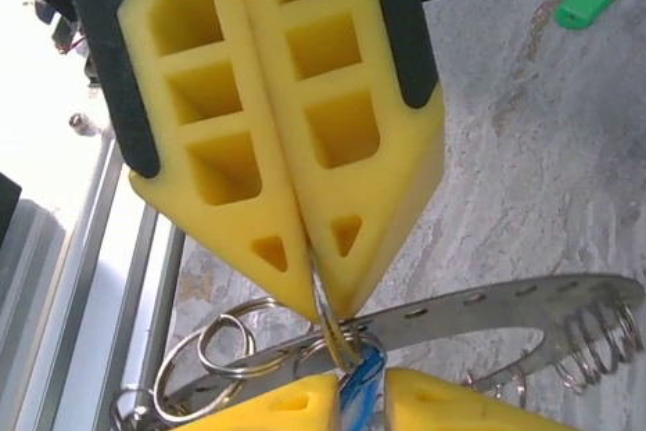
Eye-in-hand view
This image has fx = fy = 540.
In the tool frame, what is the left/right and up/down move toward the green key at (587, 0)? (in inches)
right: 5.3; up: 1.6
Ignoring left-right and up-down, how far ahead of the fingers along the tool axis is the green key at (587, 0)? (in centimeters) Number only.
26.6
